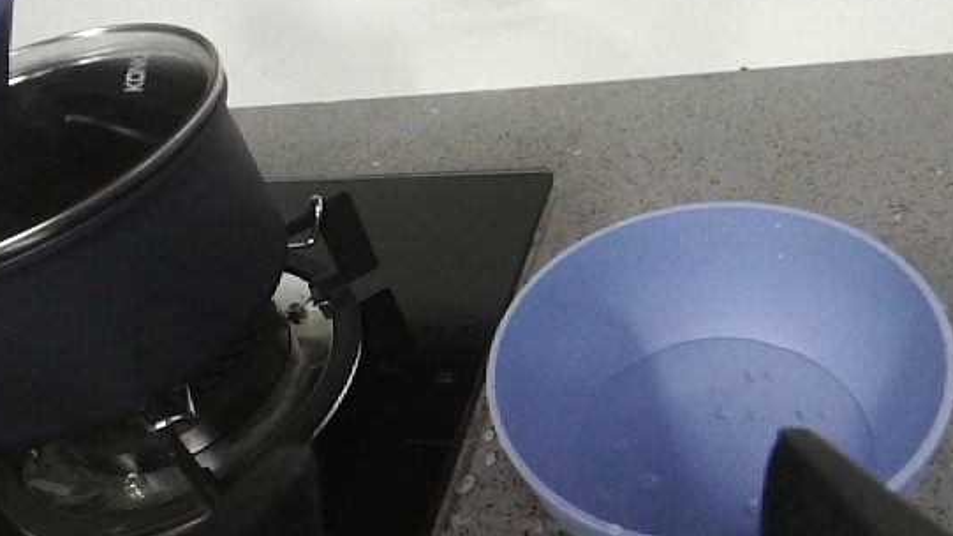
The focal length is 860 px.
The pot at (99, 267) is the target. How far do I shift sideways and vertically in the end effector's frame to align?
In the gripper's own frame, pointing the fingers straight at the pot at (99, 267) calls for a shift of 14.4 cm to the left and 2.9 cm down.
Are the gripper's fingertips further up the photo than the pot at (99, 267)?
No.
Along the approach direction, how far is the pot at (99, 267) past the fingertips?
It's 16.9 cm.
